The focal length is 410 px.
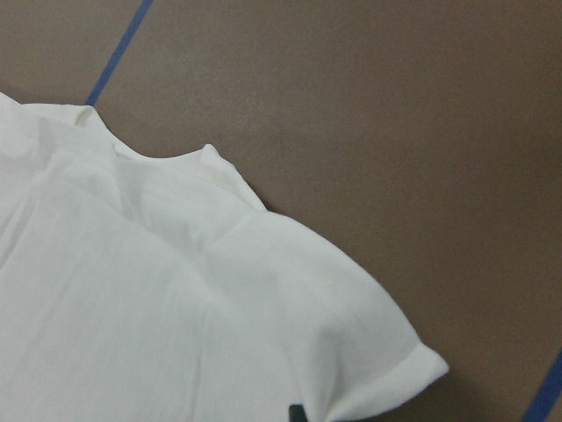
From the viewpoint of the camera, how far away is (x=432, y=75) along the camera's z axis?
0.277 meters

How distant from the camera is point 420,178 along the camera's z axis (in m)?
0.268

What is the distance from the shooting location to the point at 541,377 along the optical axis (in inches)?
8.94

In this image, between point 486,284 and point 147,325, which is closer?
point 486,284

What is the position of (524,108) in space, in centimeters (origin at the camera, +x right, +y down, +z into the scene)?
(15.4, -6.4, 25.7)

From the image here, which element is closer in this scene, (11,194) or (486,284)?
(486,284)

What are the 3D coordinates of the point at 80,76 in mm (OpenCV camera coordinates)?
(-185, -121, 371)

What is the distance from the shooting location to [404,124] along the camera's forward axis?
10.91 inches

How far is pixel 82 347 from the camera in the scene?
0.313m

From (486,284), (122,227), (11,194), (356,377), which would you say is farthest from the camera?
(11,194)

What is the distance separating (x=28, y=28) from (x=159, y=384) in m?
0.366

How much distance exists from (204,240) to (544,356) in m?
0.221

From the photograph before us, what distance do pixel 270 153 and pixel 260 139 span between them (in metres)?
0.014

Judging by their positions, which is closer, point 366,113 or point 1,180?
point 366,113

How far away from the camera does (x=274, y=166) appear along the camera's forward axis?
299 mm

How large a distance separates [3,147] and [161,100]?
6.77 inches

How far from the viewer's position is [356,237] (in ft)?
0.895

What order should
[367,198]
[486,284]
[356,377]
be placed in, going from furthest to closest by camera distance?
1. [367,198]
2. [486,284]
3. [356,377]

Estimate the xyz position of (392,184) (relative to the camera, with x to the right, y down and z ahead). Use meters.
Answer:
(0.074, -0.017, 0.272)

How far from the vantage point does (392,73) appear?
28.6 centimetres

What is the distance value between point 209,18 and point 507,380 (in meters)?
0.338

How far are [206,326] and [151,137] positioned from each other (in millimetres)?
160

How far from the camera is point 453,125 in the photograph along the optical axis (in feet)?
0.878
